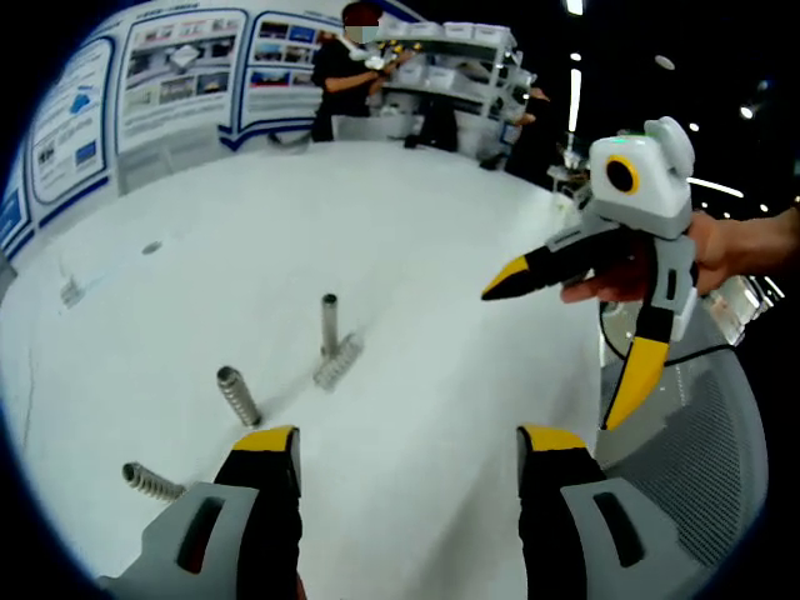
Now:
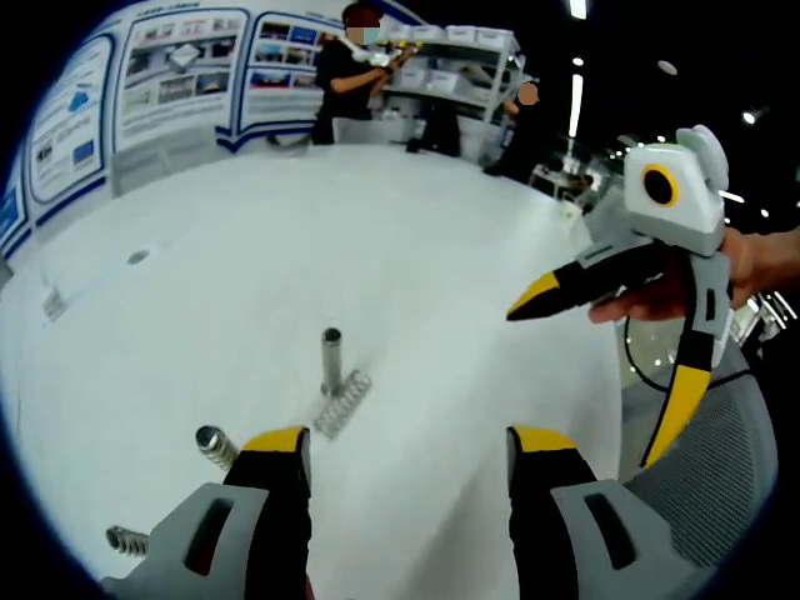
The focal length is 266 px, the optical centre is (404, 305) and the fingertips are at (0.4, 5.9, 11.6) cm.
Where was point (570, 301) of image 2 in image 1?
[541, 282]
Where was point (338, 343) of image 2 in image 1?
[334, 306]
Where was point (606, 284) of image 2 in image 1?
[575, 266]
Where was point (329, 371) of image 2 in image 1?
[327, 334]
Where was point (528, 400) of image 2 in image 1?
[518, 379]
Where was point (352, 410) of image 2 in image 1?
[348, 368]
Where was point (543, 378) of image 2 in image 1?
[531, 358]
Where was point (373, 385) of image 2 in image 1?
[367, 347]
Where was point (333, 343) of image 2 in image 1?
[330, 305]
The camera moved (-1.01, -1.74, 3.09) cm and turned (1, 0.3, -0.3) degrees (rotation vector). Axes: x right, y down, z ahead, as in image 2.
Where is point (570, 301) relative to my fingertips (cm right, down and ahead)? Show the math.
Match in image 1: (541, 282)
Lens distortion: too large to triangulate
Depth by eye ≈ 16.5 cm
Right of the camera ≈ 12.0 cm
Down from the camera ≈ -0.3 cm
From the fingertips = (right, down, depth) - fingertips = (12.0, -0.3, 16.5) - (0.4, 5.9, 11.6) = (11.6, -6.2, 4.9) cm
Would the fingertips close on that exact spot? no
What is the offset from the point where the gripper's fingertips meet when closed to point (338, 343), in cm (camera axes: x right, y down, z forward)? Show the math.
Match in image 1: (334, 306)
Lens distortion: small
Without the rotation = (334, 306) rotated by (-1, -0.3, 0.3) degrees = (332, 310)
Shift in y = 310 - 343 = -33 px
Pixels from centre = 310 - 305 = 5 px
Depth = (focal length × move down - pixels from centre × move ahead) / shift = (266 × (-1.74) - 5 × 3.09) / (-33) = (-462.84 - 15.45) / (-33) = -478.29 / (-33) = 14.5 cm
Right of the camera = (x - centre x) × depth / focal length = (338 - 404) × 14.5 / 266 = -3.6 cm
Down from the camera = (y - centre y) × depth / focal length = (343 - 305) × 14.5 / 266 = 2.1 cm
From the fingertips = (right, down, depth) - fingertips = (-3.6, 2.1, 14.5) - (0.4, 5.9, 11.6) = (-4.0, -3.8, 2.9) cm
Would the fingertips close on that exact spot? no
